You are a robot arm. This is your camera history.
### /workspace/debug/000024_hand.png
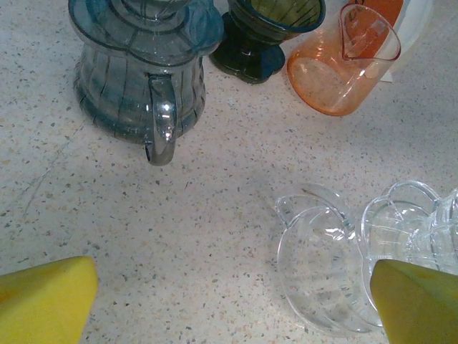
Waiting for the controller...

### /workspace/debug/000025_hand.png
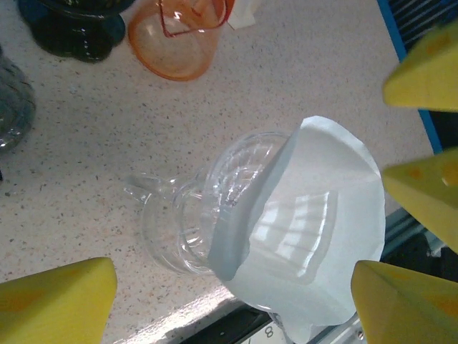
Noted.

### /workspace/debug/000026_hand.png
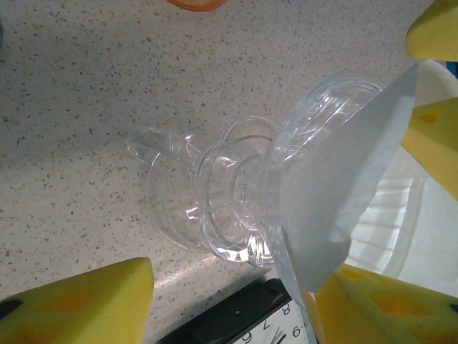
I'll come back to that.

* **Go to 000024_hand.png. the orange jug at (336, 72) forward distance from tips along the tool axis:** 32.3 centimetres.
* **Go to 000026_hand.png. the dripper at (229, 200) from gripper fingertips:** 18.5 centimetres.
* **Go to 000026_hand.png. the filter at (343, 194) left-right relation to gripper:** Right.
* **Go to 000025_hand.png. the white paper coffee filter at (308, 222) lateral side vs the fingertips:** Right.
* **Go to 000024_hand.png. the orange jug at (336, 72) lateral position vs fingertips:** 13.6 centimetres right.
